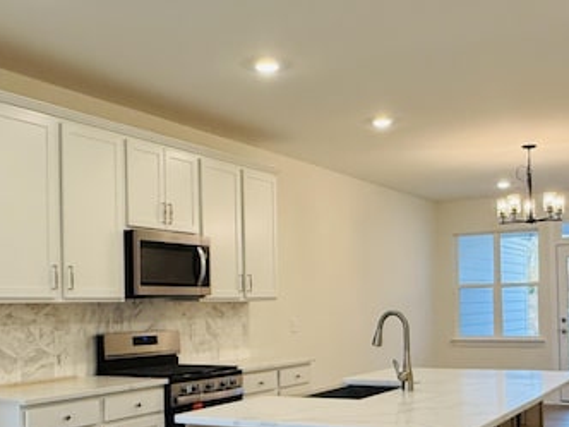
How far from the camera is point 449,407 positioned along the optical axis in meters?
2.78

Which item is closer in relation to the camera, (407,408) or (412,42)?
(407,408)

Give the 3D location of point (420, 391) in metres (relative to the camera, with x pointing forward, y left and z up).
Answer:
(3.30, -0.60, -0.79)

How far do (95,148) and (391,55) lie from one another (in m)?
1.68

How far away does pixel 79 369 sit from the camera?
4390mm

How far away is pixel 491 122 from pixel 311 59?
1.92 metres

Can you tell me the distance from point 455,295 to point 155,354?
5.63 m

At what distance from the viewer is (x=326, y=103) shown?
4927 millimetres

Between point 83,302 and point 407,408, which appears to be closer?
point 407,408

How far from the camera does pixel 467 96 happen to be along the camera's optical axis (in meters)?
4.79

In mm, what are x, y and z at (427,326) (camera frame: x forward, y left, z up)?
(9322, -1779, -1406)

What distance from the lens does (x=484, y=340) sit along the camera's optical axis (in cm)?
929

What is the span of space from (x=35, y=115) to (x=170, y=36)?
82 centimetres

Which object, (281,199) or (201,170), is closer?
(201,170)

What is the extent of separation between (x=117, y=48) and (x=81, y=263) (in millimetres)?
1128

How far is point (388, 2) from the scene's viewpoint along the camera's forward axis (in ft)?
11.0

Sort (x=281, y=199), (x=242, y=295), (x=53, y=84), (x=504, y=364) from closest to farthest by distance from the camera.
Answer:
(x=53, y=84)
(x=242, y=295)
(x=281, y=199)
(x=504, y=364)

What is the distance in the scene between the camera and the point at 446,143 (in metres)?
6.13

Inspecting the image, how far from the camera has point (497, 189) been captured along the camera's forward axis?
28.4 ft

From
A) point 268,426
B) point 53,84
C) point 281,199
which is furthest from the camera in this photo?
point 281,199

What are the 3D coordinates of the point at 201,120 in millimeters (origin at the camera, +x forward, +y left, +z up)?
(5364, 572, 631)

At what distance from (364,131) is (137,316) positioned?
7.02ft

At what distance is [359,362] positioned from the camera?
7453 mm
